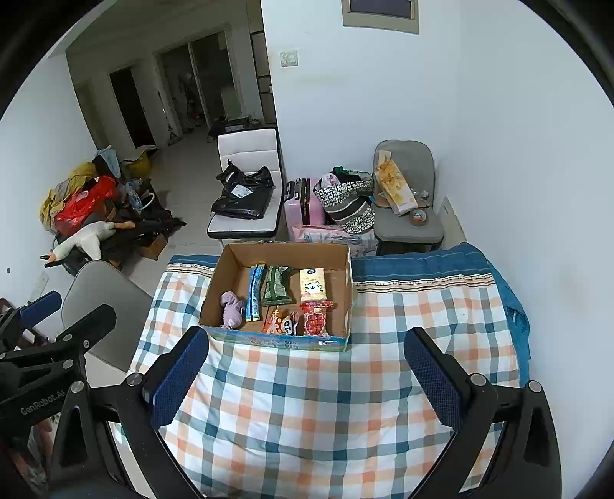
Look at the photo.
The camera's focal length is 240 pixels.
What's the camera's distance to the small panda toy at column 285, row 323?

53.9 centimeters.

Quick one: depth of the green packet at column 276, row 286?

It's roughly 63.0 centimeters from the lens.

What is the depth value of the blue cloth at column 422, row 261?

Looks like 67.0 centimeters.

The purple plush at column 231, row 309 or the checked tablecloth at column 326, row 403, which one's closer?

The nearer one is the checked tablecloth.

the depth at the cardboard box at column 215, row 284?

Close to 58.7 centimeters.

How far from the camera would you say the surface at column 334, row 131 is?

Its depth is about 123.1 centimeters.

